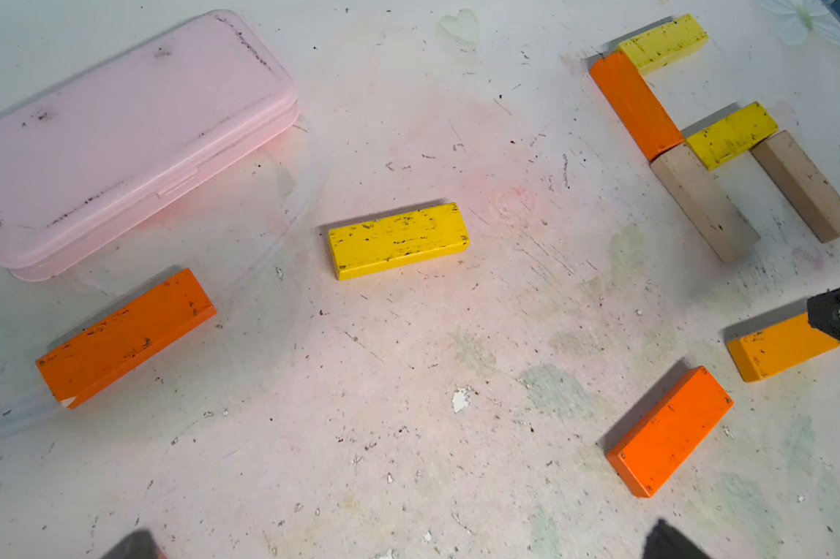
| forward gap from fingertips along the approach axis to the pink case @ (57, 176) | 205 millimetres. |
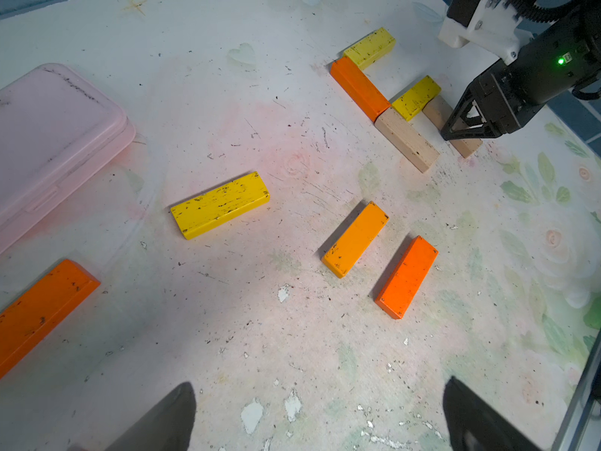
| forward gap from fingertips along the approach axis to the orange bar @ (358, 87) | 304 millimetres. |
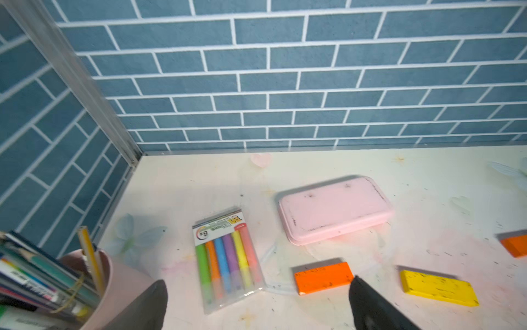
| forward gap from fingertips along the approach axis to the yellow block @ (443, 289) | 110 millimetres. |
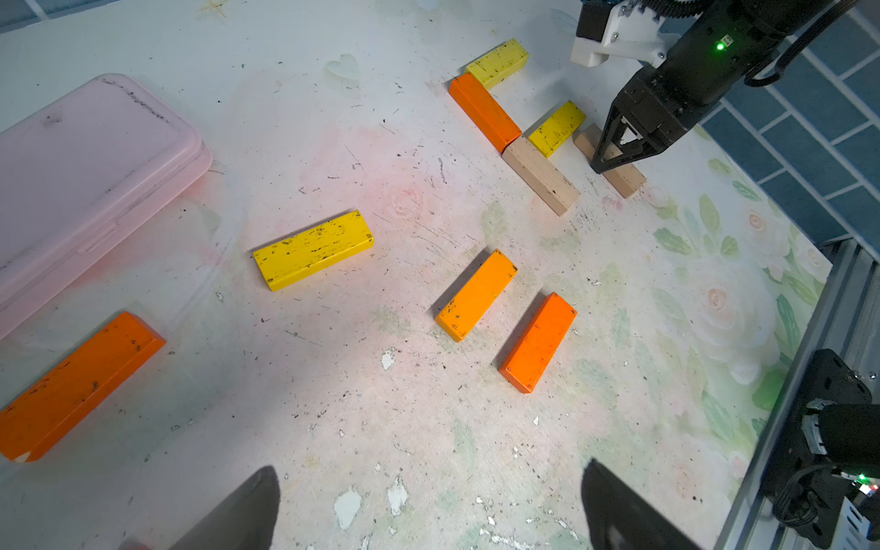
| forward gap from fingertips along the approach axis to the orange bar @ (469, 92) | 314 millimetres. |
